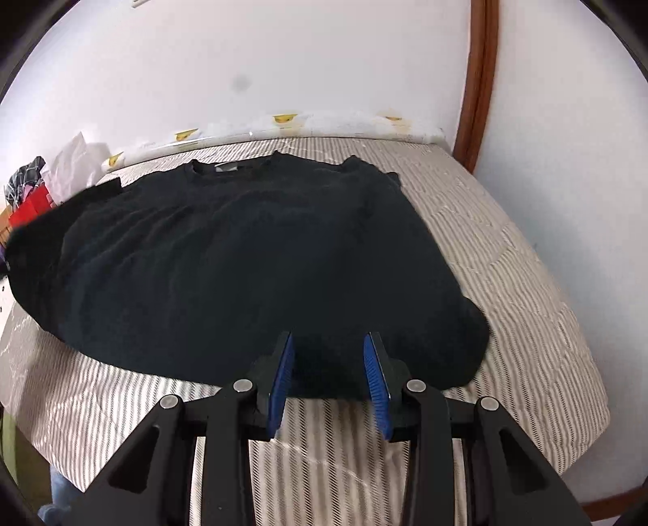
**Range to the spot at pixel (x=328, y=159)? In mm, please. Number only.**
395

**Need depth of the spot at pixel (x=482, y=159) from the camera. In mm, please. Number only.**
476

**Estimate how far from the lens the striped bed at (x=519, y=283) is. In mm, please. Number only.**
218

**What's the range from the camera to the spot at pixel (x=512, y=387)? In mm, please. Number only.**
143

